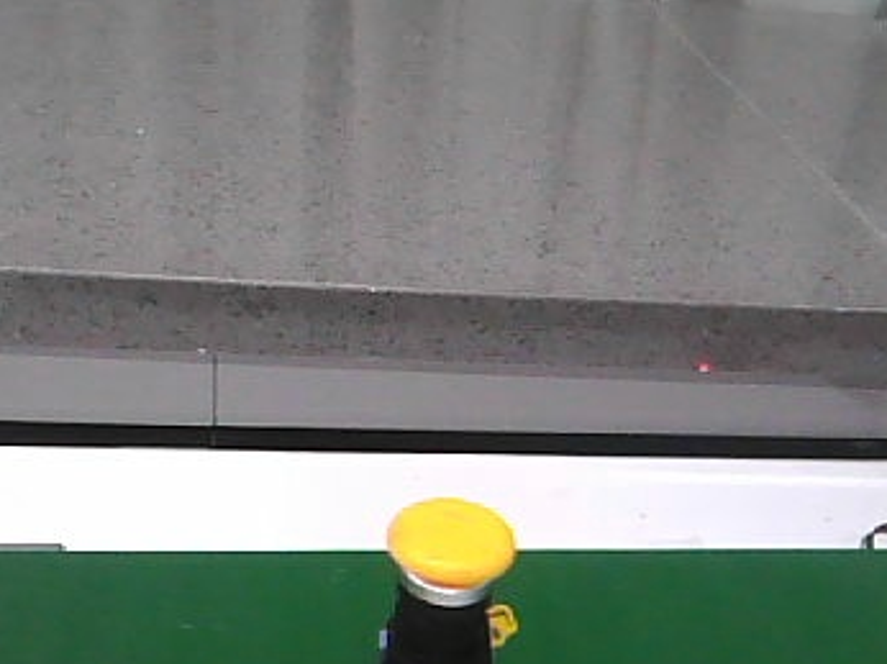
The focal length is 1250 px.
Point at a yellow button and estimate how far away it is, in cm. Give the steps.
Pixel: (452, 542)
Opposite edges: (388, 543), (513, 543)
Apparent size = 513 - 388 = 125 px
Physical size: about 3.6 cm
Depth = focal length * physical size / apparent size = 1250 * 3.6 / 125 = 36.0 cm
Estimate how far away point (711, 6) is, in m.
1.145
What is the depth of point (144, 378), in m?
0.619
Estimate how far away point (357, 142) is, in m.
0.751
